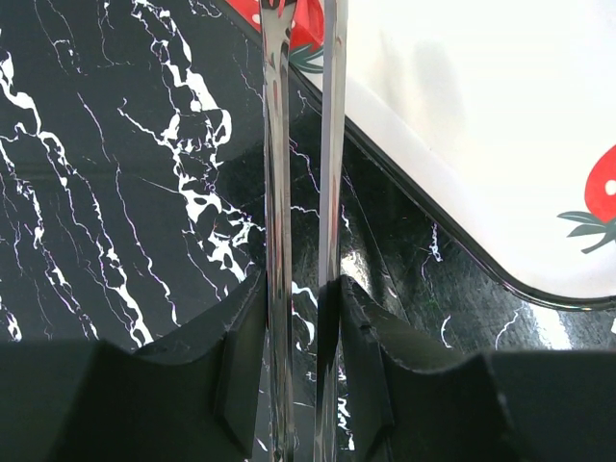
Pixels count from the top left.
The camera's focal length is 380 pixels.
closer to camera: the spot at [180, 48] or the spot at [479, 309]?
the spot at [479, 309]
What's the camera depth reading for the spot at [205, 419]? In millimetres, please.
62 mm
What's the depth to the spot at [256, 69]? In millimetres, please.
215 mm
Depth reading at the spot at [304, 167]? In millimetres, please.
215 mm
